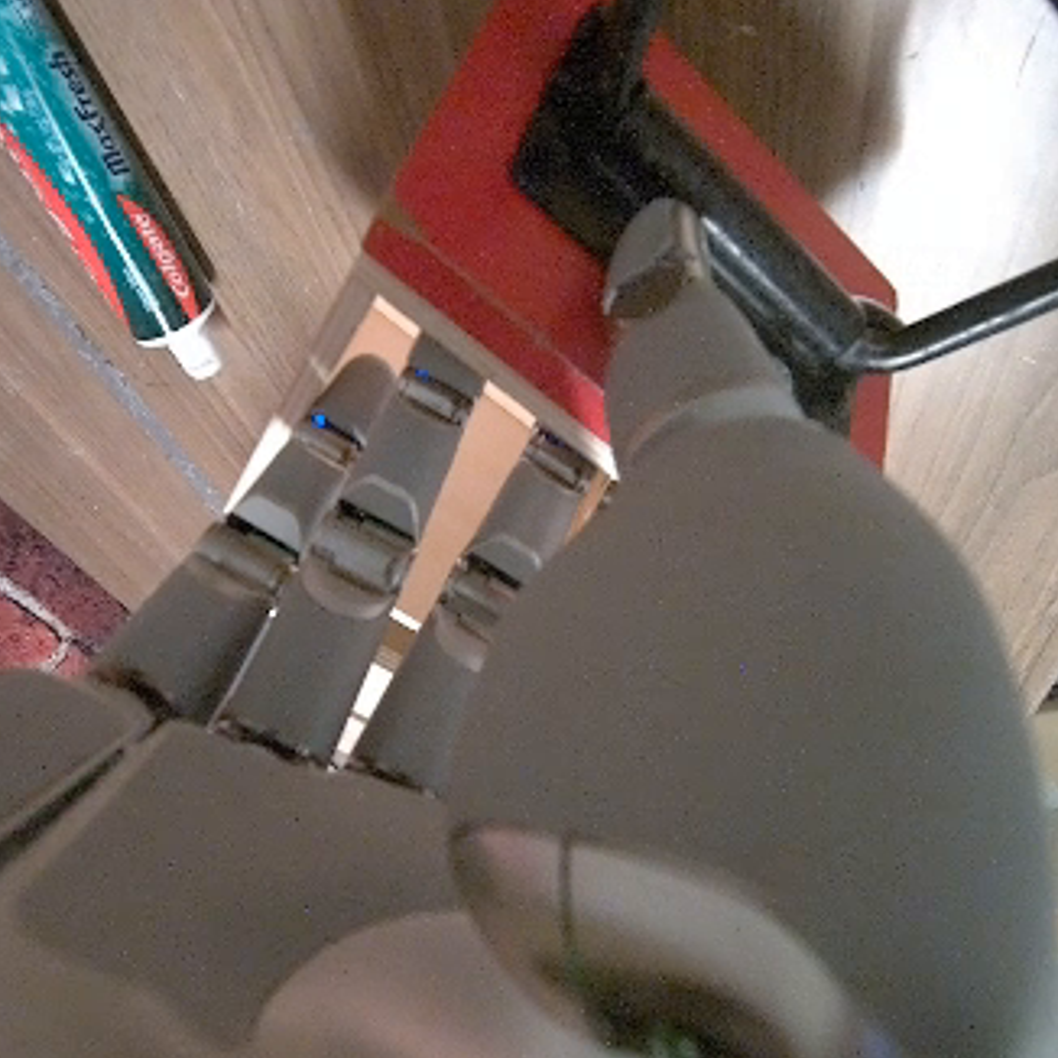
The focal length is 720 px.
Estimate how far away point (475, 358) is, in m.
0.121
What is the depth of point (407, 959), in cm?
5.6
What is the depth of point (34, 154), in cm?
24.3
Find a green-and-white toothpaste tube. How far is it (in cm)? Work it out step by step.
Pixel: (69, 144)
Endpoints: (40, 193), (132, 133)
Span in pixels = √((132 - 40)² + (193 - 133)²) = 110 px
True span ≈ 3.7 cm
Depth = focal length × true span / span in pixels = 720 × 3.7 / 110 = 24.2 cm
